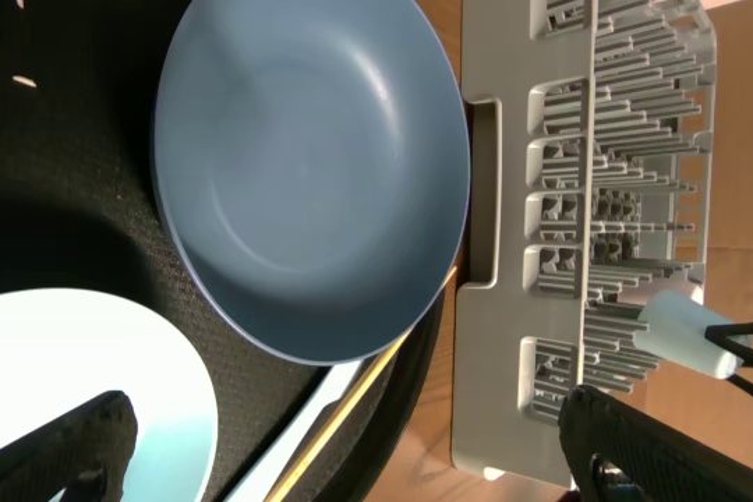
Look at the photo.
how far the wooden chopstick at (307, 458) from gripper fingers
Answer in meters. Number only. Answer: 0.19
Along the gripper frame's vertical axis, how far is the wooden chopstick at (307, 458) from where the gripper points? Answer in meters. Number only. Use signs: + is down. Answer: 0.15
